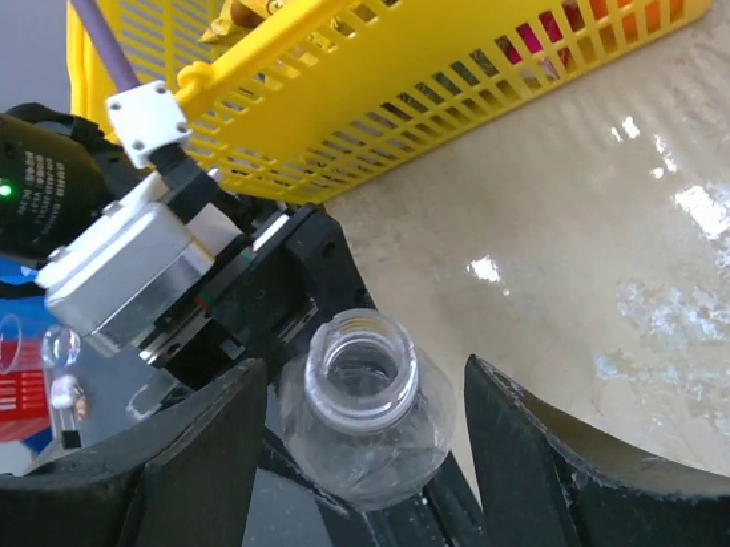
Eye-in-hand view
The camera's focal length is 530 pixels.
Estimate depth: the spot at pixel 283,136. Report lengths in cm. Approximately 40.8 centimeters
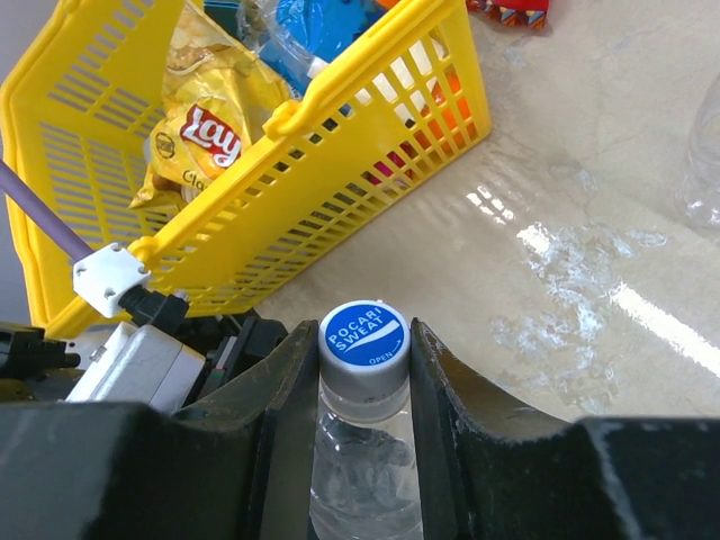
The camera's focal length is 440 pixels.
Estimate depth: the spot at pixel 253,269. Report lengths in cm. Approximately 47.1 centimeters
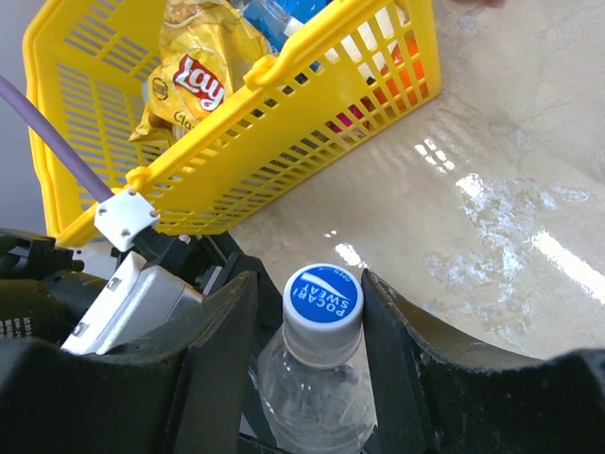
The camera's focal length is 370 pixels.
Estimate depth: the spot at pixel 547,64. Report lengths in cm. Approximately 39.0 centimeters
